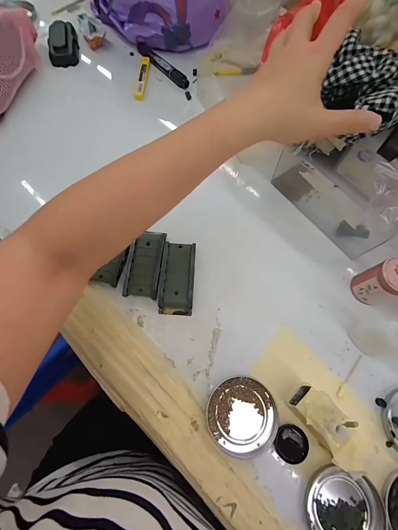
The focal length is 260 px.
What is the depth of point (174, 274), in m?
0.33
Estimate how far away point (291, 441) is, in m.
0.28
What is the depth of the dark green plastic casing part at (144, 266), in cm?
34.5
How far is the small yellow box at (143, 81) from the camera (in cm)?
47.8
